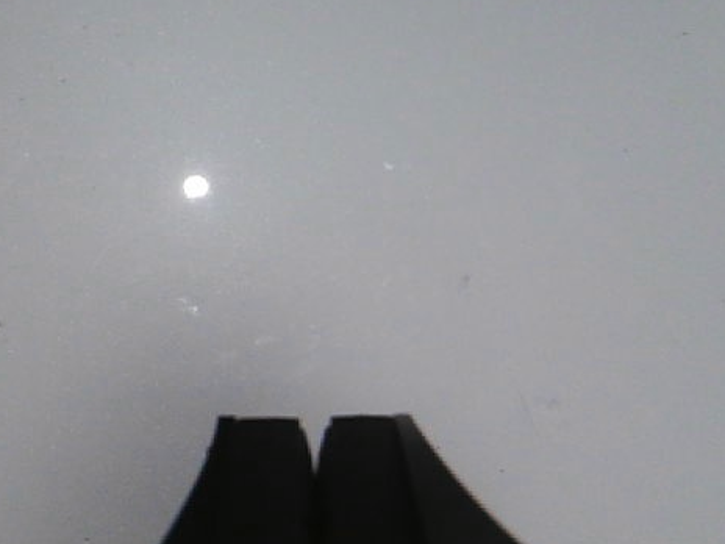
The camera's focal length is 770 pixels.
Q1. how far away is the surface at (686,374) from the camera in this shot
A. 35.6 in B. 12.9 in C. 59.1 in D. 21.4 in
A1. B. 12.9 in

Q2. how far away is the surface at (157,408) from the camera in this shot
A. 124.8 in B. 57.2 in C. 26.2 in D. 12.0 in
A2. D. 12.0 in

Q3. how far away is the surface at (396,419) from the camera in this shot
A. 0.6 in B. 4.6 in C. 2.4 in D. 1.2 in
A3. B. 4.6 in

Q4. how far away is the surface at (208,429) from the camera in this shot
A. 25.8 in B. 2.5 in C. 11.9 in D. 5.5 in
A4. C. 11.9 in

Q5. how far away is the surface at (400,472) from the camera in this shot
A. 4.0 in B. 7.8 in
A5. A. 4.0 in

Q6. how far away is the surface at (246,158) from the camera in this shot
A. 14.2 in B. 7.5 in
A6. A. 14.2 in

